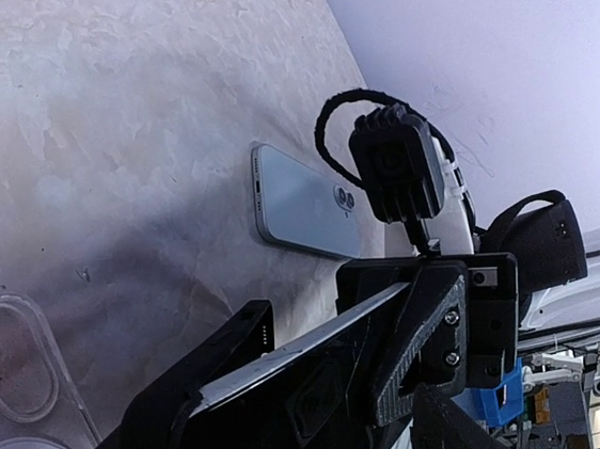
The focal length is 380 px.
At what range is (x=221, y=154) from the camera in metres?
0.231

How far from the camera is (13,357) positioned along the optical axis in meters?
0.100

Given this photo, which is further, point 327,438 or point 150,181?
point 150,181

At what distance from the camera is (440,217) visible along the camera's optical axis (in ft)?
0.621

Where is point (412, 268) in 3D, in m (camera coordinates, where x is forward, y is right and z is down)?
(0.175, 0.054, 0.021)

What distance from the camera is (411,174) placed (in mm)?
165

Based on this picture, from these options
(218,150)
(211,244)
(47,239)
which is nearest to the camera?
(47,239)

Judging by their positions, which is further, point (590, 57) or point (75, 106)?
point (590, 57)

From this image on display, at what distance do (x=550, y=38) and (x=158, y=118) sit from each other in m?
0.633

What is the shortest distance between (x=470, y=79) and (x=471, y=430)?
638 millimetres

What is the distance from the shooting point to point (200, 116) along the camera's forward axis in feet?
0.727

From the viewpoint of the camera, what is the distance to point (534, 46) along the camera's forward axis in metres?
0.501

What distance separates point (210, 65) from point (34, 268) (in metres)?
0.183

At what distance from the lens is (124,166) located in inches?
6.50

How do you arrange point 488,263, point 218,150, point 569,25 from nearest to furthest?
point 488,263 < point 218,150 < point 569,25

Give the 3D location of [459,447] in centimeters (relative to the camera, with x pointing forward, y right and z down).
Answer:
(6.9, 3.6, 4.9)

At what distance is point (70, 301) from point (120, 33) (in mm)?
147

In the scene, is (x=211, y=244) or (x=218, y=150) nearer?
(x=211, y=244)

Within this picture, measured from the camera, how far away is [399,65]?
23.86 inches

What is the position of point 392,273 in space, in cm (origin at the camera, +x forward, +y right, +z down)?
(18.2, 4.6, 2.4)

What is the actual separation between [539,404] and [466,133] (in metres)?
3.952

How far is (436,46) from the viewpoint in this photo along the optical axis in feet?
1.871

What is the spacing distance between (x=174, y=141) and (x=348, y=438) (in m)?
0.170
